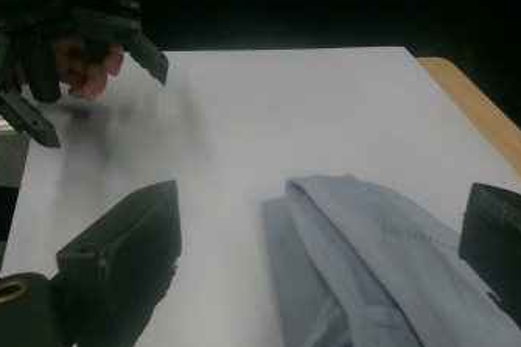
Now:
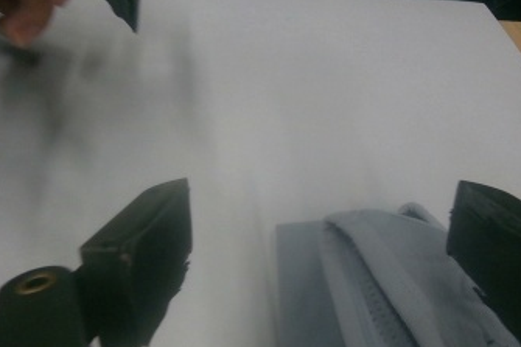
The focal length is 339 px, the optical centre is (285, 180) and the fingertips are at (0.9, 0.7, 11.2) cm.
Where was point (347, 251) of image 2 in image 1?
[308, 204]
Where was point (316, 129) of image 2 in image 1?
[284, 144]
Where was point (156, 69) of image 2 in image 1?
[168, 113]
